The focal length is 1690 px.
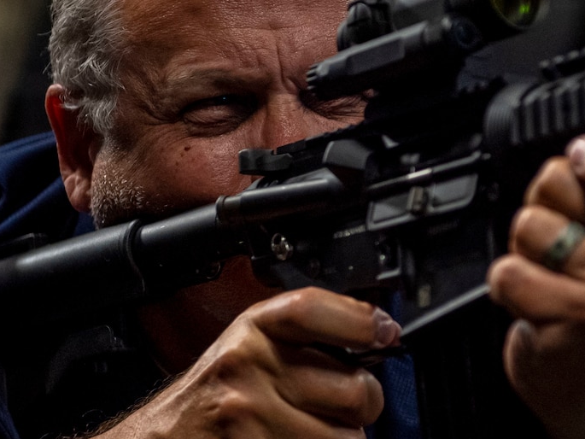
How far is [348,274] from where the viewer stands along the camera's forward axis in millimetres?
1067

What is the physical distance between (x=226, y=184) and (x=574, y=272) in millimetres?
426

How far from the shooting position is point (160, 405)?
3.51ft

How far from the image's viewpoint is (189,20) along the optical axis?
4.00ft

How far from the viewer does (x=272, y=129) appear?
1.19m

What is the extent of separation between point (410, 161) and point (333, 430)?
17 cm

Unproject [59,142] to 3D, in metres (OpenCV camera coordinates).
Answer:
(-0.19, -0.06, 1.39)

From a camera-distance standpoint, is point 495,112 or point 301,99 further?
point 301,99

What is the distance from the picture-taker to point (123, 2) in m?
1.28

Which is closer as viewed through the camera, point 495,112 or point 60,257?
point 495,112

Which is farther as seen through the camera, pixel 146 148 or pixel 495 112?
pixel 146 148

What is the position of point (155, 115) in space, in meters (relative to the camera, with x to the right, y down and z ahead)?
(-0.10, -0.07, 1.25)

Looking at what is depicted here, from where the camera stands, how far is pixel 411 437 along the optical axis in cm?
127

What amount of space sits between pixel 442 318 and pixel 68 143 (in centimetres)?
50

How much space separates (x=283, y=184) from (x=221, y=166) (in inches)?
5.0

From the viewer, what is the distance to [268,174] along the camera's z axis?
44.3 inches

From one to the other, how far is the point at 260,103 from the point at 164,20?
97 millimetres

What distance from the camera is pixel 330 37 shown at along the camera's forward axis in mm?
1202

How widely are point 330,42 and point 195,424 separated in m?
0.31

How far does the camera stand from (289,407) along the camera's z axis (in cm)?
99

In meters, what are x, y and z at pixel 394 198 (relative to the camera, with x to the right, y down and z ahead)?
(0.06, -0.01, 1.03)
